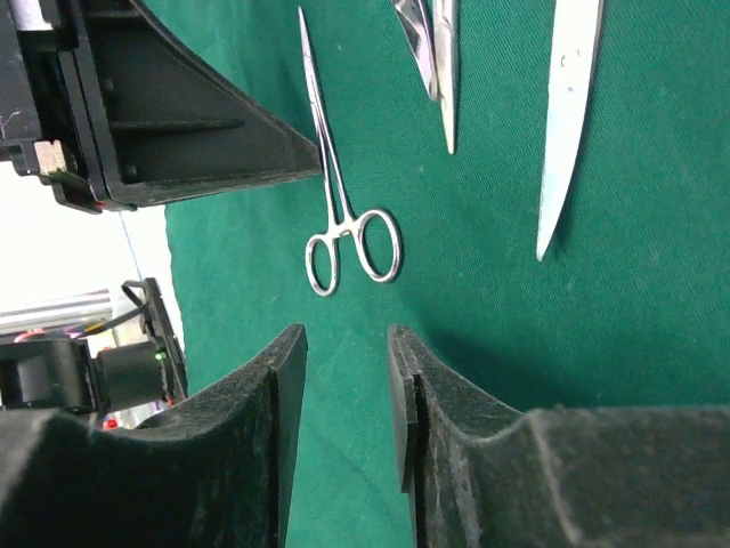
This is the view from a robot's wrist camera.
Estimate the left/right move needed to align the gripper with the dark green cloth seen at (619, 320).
6.6 cm to the right
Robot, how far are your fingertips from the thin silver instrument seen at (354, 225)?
4.9 cm
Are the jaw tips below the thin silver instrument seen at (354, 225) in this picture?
yes
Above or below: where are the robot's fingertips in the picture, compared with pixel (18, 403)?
above
